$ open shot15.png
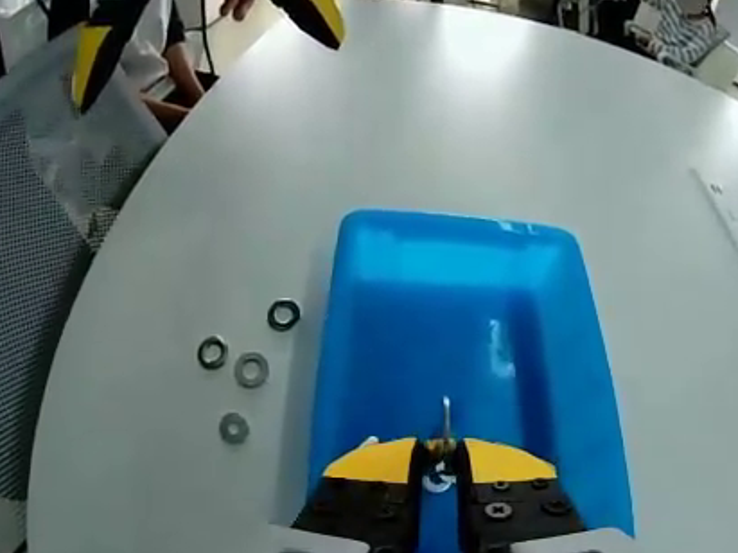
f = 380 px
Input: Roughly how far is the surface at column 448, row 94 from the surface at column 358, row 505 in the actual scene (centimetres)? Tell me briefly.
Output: Approximately 38.5 cm.
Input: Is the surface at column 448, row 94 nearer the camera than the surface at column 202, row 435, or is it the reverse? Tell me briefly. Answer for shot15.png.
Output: That's the surface at column 202, row 435.
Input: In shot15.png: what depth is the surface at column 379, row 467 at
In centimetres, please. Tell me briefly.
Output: 9.1 cm or so.
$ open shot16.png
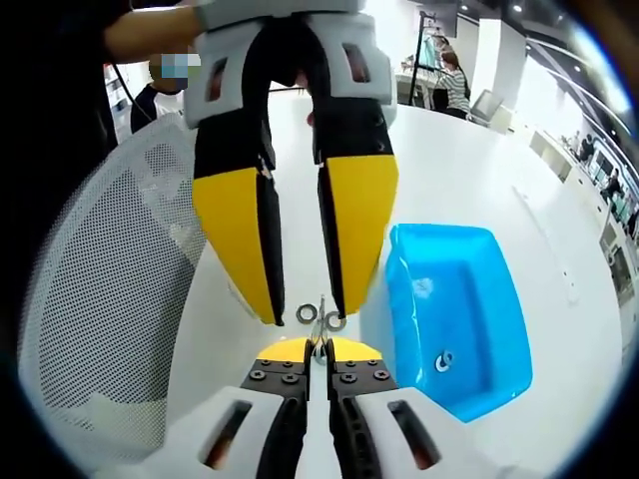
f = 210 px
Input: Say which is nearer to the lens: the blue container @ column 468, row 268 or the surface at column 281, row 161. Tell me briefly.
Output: The blue container @ column 468, row 268, it seems.
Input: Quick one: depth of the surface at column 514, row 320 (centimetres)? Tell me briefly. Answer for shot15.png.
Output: Roughly 20.7 cm from the viewpoint.
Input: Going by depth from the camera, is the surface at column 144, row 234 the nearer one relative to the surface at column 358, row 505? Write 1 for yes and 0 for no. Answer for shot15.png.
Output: 0
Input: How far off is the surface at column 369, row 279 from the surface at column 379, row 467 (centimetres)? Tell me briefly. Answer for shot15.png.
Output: I'd say 13.3 cm.
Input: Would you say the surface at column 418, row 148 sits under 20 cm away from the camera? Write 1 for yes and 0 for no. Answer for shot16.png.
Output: 0
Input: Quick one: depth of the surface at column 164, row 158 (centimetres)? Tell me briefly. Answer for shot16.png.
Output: 20.6 cm, roughly.
